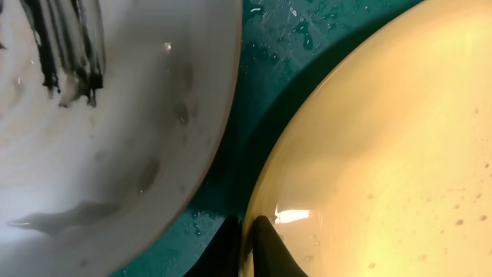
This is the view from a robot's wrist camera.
Q1. How do I get my jaws over to the white plate at 79,150? Need all three directions. Give it in inches. Reply in plain English.
A1. That's 2.3 inches to the left, 1.2 inches up and 0.2 inches forward.

